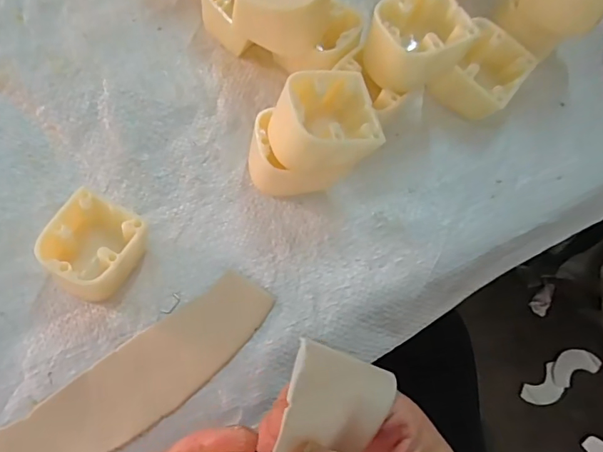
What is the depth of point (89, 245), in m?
0.28
